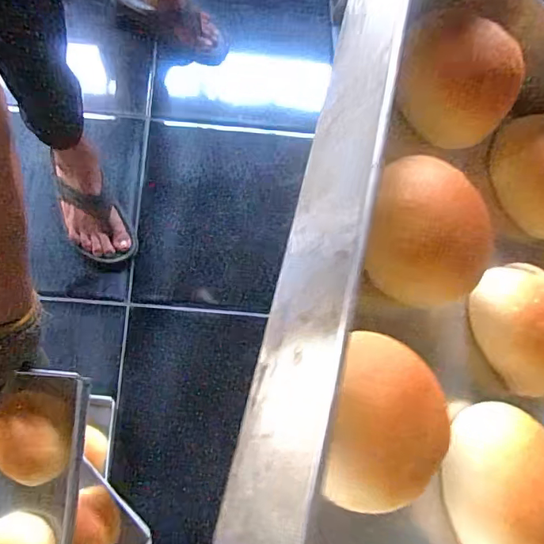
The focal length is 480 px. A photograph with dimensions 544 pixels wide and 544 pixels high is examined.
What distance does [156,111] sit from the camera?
101.0cm

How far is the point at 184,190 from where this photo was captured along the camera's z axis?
956mm

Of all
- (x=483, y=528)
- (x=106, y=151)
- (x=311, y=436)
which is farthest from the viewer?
(x=106, y=151)

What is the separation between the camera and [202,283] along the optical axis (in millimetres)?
905

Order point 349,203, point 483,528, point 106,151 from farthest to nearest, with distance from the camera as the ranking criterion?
point 106,151
point 483,528
point 349,203

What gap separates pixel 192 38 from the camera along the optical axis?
1.05 metres

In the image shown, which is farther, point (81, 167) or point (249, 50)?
point (249, 50)

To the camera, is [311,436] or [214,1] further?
[214,1]

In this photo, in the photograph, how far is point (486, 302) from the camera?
386 millimetres

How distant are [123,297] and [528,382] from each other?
0.63 m

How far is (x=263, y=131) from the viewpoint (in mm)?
1056

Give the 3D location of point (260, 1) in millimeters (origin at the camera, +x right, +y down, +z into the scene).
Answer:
(-34, -579, 1062)

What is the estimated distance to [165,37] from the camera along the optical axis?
103.8 cm

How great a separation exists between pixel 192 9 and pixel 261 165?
372mm

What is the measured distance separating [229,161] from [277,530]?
34.63 inches

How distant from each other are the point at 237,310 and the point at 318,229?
25.43 inches

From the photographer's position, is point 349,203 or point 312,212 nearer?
point 349,203

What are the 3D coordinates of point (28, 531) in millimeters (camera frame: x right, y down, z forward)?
(-272, 291, 493)

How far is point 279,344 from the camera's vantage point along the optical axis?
0.26 metres

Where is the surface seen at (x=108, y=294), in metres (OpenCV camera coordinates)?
(-0.292, 0.041, 0.818)

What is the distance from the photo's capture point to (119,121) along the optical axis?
0.94m

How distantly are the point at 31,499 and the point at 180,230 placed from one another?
0.54 meters

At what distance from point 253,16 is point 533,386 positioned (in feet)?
3.15
